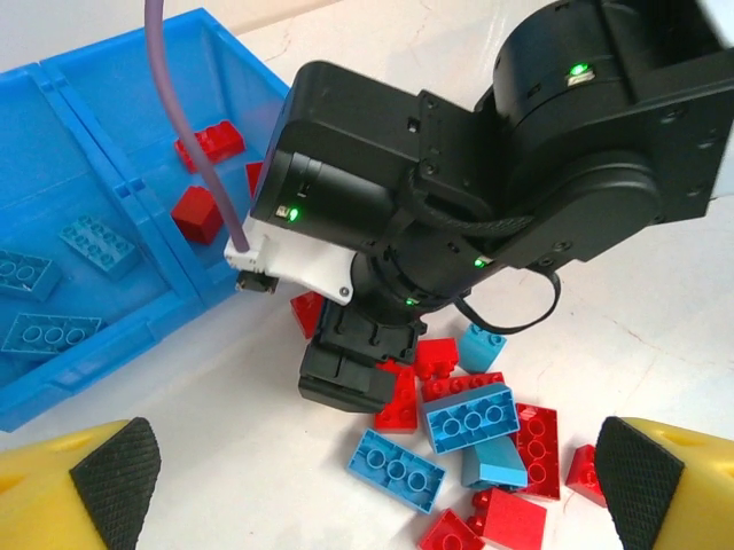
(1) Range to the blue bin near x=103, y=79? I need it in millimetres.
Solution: 402 mm
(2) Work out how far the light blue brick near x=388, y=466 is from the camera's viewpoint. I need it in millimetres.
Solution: 314 mm
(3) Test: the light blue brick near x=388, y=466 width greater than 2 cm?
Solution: yes
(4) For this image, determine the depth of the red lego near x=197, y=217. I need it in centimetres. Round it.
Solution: 40 cm
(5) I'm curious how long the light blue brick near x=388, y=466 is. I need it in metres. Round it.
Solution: 0.06 m
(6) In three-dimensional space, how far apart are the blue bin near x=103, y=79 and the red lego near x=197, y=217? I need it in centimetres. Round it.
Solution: 15 cm
